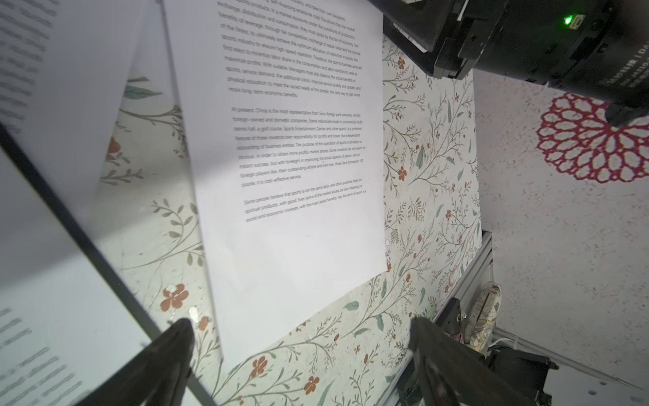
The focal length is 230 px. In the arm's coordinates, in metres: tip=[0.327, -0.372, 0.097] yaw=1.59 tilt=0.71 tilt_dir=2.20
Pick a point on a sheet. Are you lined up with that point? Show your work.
Sheet: pixel (278, 65)
Going straight down, the gripper lands at: (229, 264)
Gap right in the image ~ 0.043 m
Gap up in the image ~ 0.146 m
Image right, in the arm's axes = (cos(yaw), sin(yaw)) = (cos(1.59), sin(1.59)) = (-0.019, 1.000)
Image up, in the arm's axes = (-sin(yaw), cos(yaw)) = (-1.000, -0.019)
Move = gap right * image right + gap up * image up = 0.043 * (-0.019, 1.000) + 0.146 * (-1.000, -0.019) = (-0.147, 0.040) m
New position = tip + move = (0.327, -0.372) + (-0.147, 0.040) = (0.180, -0.332) m
Length of the move = sqrt((-0.147)**2 + 0.040**2) = 0.152 m
Lined up (within 0.02 m)? 0.152 >= 0.02, so no
